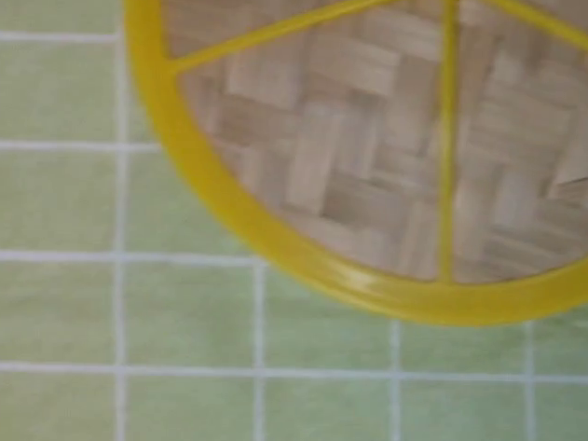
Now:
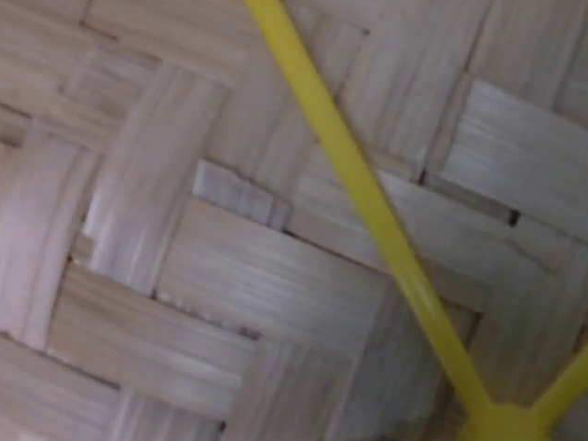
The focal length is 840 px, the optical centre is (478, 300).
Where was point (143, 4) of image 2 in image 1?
out of view
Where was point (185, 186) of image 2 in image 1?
out of view
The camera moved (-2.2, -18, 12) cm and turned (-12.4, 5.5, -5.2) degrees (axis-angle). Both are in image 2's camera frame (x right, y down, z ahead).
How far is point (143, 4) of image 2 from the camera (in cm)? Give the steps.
Same point in image 1: out of view, so can't triangulate
Estimated depth ~ 11.6 cm
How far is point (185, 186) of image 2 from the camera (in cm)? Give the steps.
Same point in image 1: out of view, so can't triangulate
Estimated depth ~ 11.5 cm
